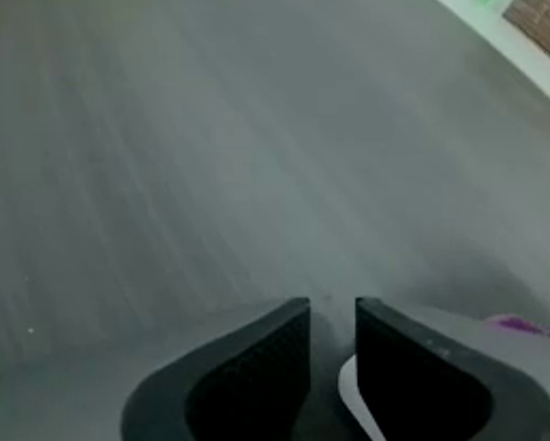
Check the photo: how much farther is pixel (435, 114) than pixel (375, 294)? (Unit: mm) 113 millimetres
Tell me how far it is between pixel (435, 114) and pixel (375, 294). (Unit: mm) 197 millimetres
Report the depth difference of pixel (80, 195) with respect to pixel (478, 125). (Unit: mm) -162 millimetres
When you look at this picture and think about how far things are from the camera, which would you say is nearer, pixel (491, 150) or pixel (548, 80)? Pixel (491, 150)
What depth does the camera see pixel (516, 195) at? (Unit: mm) 238 millimetres
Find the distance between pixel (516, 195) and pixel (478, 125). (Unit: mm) 92 millimetres
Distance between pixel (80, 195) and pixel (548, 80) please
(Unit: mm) 1014 millimetres
